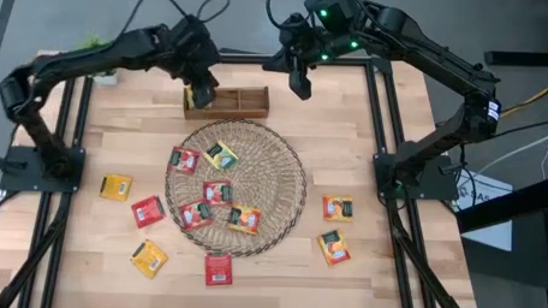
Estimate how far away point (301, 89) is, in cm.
69.0
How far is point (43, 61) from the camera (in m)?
0.68
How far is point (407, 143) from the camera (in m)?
0.92
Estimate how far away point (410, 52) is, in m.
0.62
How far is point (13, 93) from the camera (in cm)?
69.2
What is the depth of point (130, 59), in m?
0.73
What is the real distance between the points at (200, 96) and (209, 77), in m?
0.07
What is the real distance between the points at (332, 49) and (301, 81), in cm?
8.0
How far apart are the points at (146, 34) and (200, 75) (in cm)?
16.9
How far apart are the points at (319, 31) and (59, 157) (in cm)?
65.2
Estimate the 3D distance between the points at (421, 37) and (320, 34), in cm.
16.6
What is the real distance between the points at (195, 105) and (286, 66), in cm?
23.2
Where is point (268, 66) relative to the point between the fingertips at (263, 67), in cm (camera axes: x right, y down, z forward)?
0.8, 0.0, -2.0
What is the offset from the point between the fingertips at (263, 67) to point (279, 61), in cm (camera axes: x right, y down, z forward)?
2.6, -0.6, -4.1
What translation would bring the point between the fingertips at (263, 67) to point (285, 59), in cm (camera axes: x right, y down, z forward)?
3.4, -0.6, -6.8
